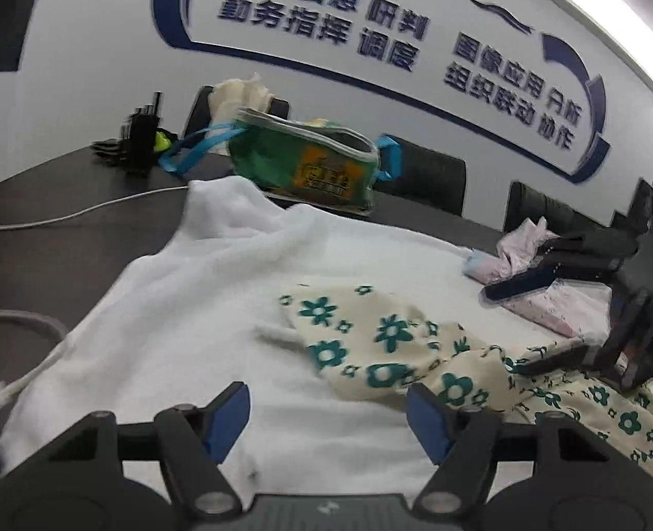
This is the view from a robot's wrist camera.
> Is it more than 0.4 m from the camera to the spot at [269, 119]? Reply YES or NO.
YES
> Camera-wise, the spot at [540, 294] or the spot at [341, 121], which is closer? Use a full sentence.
Of the spot at [540, 294] and the spot at [341, 121], the camera is closer to the spot at [540, 294].
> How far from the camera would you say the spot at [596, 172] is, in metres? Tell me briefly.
The depth of the spot at [596, 172] is 2.977 m.
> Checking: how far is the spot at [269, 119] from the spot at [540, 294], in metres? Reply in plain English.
Straight-line distance, the spot at [269, 119] to the spot at [540, 294]: 0.560 m.
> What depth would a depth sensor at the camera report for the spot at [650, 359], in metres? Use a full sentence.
The estimated depth of the spot at [650, 359] from the camera is 0.162 m.
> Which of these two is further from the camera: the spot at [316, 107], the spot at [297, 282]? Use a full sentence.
Measured from the camera, the farther of the spot at [316, 107] and the spot at [297, 282] is the spot at [316, 107].
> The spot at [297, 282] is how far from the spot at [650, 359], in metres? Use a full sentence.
The distance of the spot at [650, 359] from the spot at [297, 282] is about 0.335 m.
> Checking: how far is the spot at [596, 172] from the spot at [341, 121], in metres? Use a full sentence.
The direct distance between the spot at [596, 172] and the spot at [341, 121] works out to 2.529 m.
